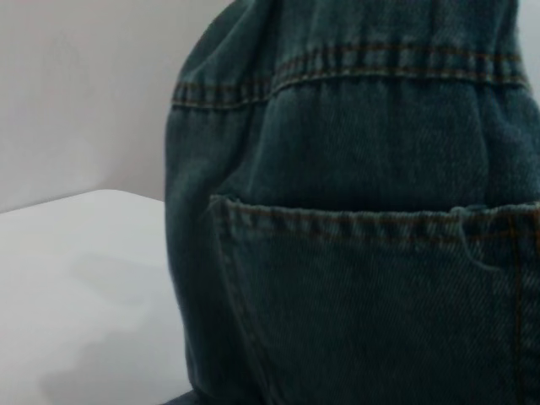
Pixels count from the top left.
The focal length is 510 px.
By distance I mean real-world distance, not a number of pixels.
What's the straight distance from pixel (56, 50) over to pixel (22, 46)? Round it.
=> 5 centimeters
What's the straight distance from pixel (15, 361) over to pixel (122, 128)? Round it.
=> 43 centimeters
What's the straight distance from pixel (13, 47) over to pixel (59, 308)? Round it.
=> 27 centimeters
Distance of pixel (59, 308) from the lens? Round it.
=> 37 centimeters
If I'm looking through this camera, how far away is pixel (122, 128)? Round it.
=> 68 centimeters
